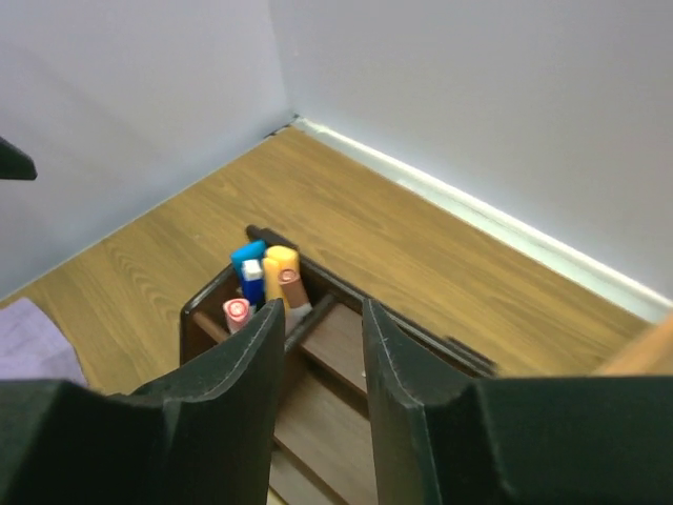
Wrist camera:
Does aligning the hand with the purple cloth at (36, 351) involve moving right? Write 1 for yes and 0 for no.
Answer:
0
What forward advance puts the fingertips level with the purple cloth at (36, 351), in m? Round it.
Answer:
About 0.11 m.
